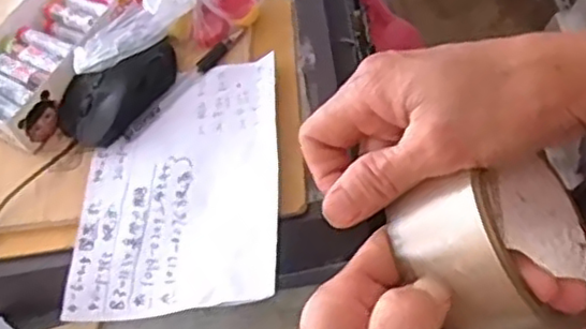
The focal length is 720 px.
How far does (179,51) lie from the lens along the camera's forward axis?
603 millimetres

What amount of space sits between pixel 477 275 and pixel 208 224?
0.284 m

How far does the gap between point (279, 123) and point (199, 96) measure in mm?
74

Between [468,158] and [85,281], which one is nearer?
[468,158]

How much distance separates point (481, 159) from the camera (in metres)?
0.262

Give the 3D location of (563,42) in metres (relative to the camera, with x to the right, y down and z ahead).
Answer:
(0.101, -0.046, 0.261)

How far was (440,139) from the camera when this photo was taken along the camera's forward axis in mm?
259

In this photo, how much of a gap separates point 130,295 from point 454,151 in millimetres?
304

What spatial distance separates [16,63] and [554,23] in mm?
963

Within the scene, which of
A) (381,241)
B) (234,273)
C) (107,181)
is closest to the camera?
(381,241)

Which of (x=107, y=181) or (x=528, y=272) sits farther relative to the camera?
(x=107, y=181)

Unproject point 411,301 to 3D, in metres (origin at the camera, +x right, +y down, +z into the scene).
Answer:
(0.041, 0.047, 0.247)

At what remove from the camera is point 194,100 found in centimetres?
57.4

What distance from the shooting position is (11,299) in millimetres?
589

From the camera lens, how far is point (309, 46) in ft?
1.960

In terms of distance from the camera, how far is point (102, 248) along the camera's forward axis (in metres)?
0.515

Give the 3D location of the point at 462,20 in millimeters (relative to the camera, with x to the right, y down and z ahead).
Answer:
(402, -341, 1673)

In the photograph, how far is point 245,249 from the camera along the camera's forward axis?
493mm

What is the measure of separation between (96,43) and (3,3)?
0.151m

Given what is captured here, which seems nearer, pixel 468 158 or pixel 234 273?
pixel 468 158

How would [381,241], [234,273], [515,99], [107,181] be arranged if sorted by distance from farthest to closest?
[107,181], [234,273], [381,241], [515,99]

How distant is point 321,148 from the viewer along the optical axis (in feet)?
0.992

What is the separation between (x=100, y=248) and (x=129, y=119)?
0.112 m
